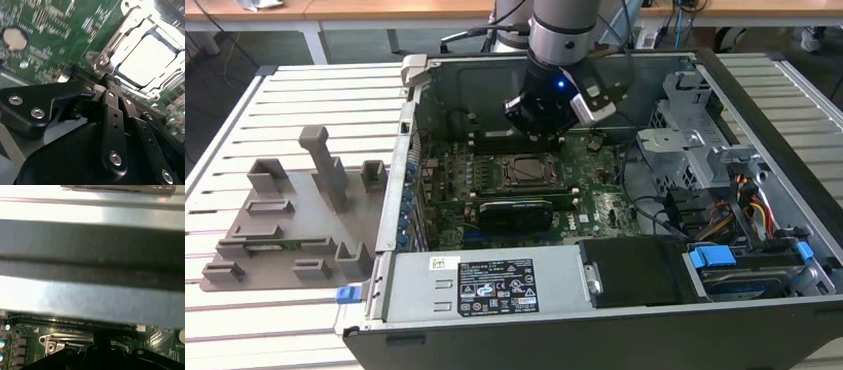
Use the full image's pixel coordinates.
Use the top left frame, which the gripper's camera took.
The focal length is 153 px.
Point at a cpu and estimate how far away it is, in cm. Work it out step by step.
Pixel: (152, 58)
Opposite edges: (131, 80), (163, 43)
Size in pixels = sqrt((163 - 131)**2 + (80 - 43)**2) = 49 px
Actual size ~ 4.7 cm
Depth = focal length * actual size / size in pixels = 153 * 4.7 / 49 = 14.7 cm
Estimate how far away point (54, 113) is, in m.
0.095
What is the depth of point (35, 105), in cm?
7.5
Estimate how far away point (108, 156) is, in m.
0.064
